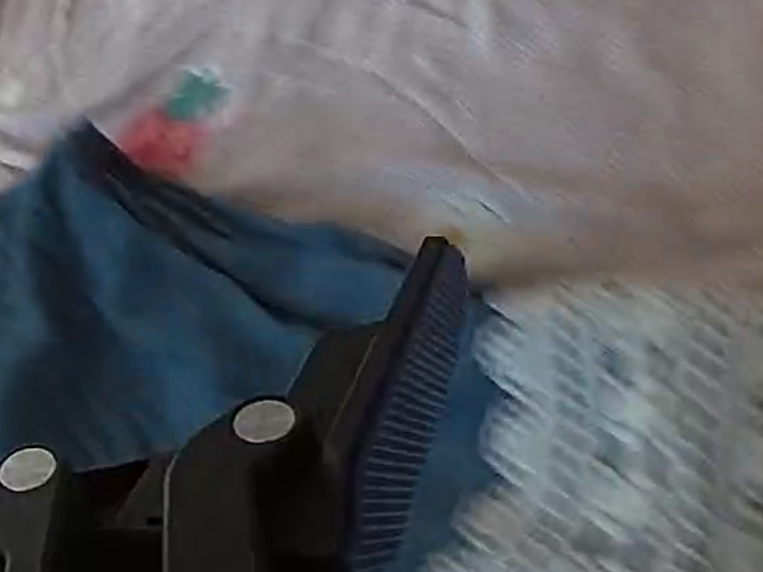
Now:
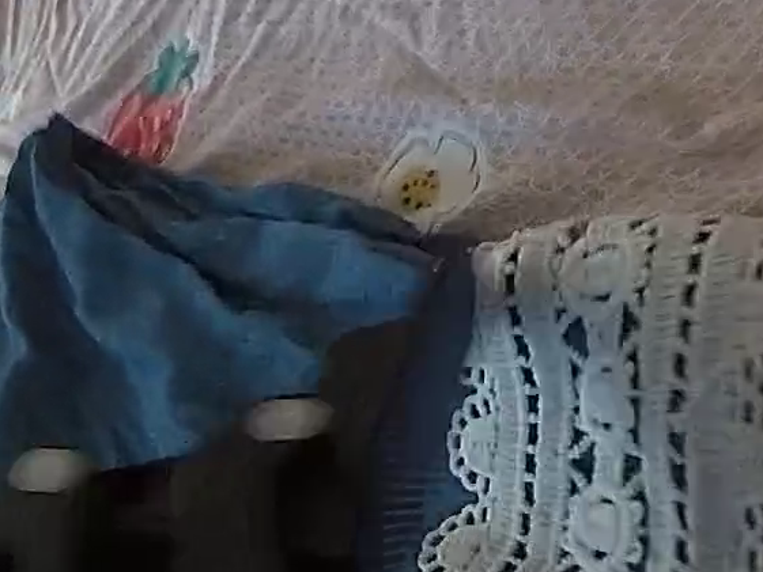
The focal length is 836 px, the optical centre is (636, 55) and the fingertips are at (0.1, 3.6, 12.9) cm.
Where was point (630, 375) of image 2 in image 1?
[672, 401]
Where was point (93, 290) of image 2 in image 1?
[126, 289]
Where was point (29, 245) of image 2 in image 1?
[51, 237]
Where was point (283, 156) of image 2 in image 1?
[313, 196]
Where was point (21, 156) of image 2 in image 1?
[50, 153]
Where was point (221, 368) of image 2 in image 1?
[258, 373]
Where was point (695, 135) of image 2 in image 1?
[690, 231]
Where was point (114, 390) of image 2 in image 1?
[138, 384]
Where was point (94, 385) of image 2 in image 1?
[107, 376]
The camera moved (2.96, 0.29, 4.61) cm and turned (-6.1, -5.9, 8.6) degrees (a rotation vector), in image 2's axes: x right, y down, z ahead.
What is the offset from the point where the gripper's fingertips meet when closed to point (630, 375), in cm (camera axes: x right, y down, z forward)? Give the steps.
Same point in image 1: (672, 401)
Lens distortion: large, but it mostly cancels out here
Corrected for the turn = (672, 401) rotated by (6.1, 5.9, -8.6) degrees = (800, 289)
Shift in x = 800 − 630 = 170 px
Pixels from centre = 800 − 636 = 164 px
Depth = (focal length × move right − pixels from centre × move ahead) / shift = (836 × 2.96 − 164 × 4.61) / 170 = (2474.56 − 756.04) / 170 = 1718.52 / 170 = 10.1 cm
Right of the camera ≈ -0.1 cm
Down from the camera ≈ 4.1 cm
Offset = (right, down, depth) − fingertips = (-0.1, 4.1, 10.1) − (0.1, 3.6, 12.9) = (-0.2, 0.5, -2.8) cm
Between the fingers? maybe
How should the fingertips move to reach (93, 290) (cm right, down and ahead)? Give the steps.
Same point in image 1: (126, 289)
Lens distortion: too large to triangulate
Estimated depth ≈ 19.5 cm
Right of the camera ≈ -15.5 cm
Down from the camera ≈ 6.7 cm
Offset = (right, down, depth) − fingertips = (-15.5, 6.7, 19.5) − (0.1, 3.6, 12.9) = (-15.6, 3.1, 6.6) cm
Between the fingers? no
